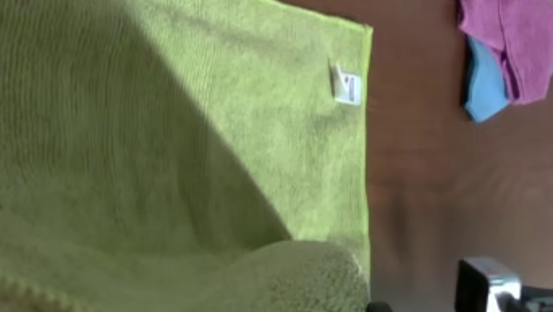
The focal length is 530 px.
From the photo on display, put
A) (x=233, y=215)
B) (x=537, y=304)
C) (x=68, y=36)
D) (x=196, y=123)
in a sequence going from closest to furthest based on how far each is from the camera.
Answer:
1. (x=68, y=36)
2. (x=196, y=123)
3. (x=233, y=215)
4. (x=537, y=304)

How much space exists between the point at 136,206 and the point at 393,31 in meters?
0.280

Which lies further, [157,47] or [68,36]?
[157,47]

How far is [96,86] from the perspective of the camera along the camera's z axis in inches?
8.76

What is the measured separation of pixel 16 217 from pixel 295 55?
0.181 m

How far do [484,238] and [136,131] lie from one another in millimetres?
441

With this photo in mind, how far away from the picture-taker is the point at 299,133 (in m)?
0.323

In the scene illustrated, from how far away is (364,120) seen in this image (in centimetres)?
37.7

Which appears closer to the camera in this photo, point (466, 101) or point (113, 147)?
point (113, 147)

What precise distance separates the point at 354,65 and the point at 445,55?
0.174m

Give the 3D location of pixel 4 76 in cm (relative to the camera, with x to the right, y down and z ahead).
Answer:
(-9.6, -2.8, 20.1)

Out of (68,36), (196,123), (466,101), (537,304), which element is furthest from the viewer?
(466,101)

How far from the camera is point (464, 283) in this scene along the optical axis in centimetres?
34.2

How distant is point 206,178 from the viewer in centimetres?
26.1

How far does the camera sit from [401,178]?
16.77 inches

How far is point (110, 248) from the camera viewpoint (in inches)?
8.62

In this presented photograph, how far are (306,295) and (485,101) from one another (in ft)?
1.659

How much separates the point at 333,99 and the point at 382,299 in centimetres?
16.1

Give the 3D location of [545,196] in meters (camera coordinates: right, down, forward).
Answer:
(0.403, 0.061, 0.740)

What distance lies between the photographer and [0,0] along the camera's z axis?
7.86 inches

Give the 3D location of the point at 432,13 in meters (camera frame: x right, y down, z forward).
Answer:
(0.149, -0.136, 0.482)

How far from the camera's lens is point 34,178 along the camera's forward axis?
0.205m
